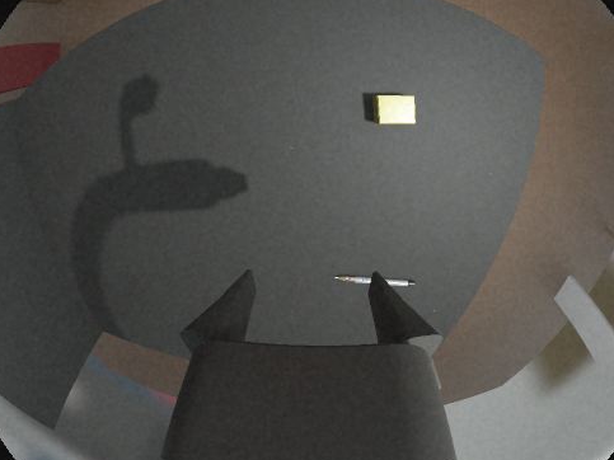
[INFO] the pen seen at (366, 280) depth: 32.4 cm.
[INFO] pixel (176, 10) z distance from camera: 15.1 cm.
[INFO] spatial distance the block seen at (393, 109) to the pen seen at (366, 280): 23.0 cm.
[INFO] pixel (201, 297) distance from pixel (244, 107): 31.9 cm.
[INFO] range pixel (176, 10) to pixel (160, 142): 17.2 cm.
[INFO] distance from camera to pixel (201, 297): 37.2 cm.
[INFO] sensor-to-pixel (160, 142) distance: 23.7 cm.
